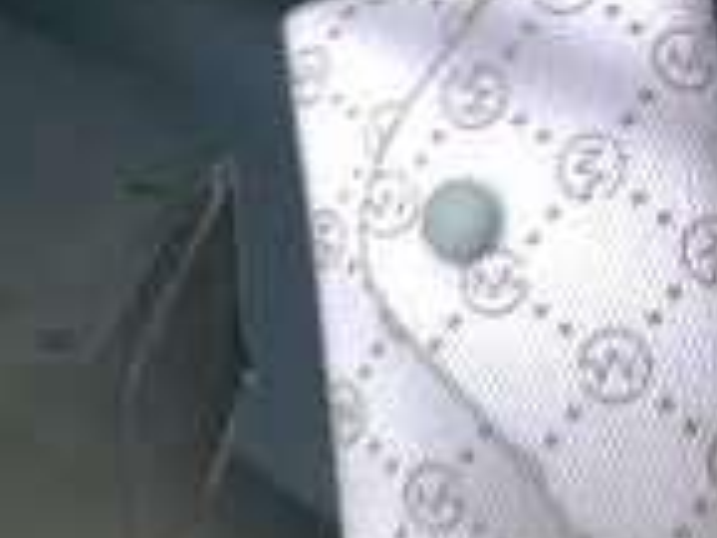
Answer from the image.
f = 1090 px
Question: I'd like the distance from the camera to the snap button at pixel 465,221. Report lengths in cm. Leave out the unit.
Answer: 13.4

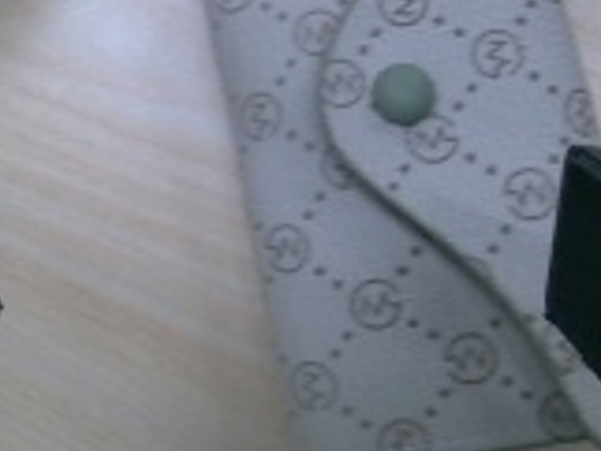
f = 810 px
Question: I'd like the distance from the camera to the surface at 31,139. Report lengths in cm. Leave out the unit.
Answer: 16.7

